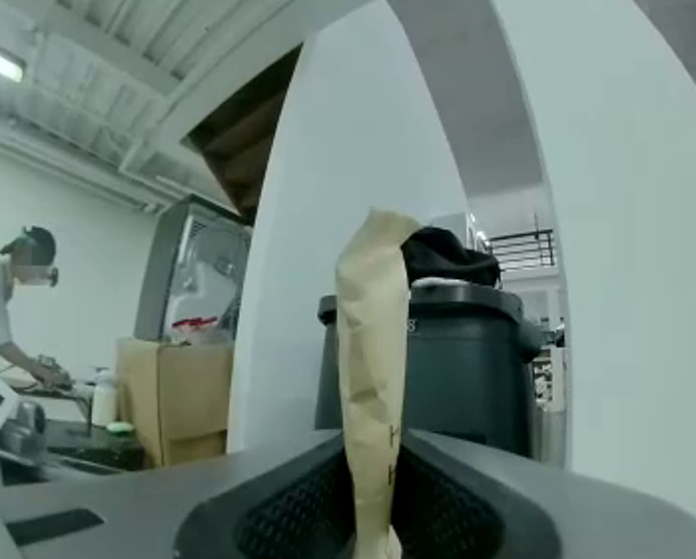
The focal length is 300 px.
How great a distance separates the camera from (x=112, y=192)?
8.576 feet

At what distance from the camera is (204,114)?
1.79 metres

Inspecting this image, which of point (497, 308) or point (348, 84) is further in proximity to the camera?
point (348, 84)

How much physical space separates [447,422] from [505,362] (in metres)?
0.17

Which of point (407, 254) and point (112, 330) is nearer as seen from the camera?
point (407, 254)

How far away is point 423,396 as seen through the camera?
59.9 cm

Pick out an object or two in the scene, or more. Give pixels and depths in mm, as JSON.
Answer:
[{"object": "crumpled tan paper strip", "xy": [385, 340], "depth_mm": 84}]

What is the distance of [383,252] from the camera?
86mm

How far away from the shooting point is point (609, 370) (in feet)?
0.63

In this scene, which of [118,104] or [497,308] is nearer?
[497,308]

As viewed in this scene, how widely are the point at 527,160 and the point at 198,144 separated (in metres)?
5.58

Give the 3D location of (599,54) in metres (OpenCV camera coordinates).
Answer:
(0.306, -0.284, 0.245)

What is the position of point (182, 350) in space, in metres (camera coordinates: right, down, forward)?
(-0.465, 0.197, 0.790)

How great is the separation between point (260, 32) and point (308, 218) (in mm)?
1063

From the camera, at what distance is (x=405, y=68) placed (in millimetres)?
2166

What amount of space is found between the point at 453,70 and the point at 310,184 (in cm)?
418.8

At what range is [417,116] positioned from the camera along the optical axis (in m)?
2.23

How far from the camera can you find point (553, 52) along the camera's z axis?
286 millimetres
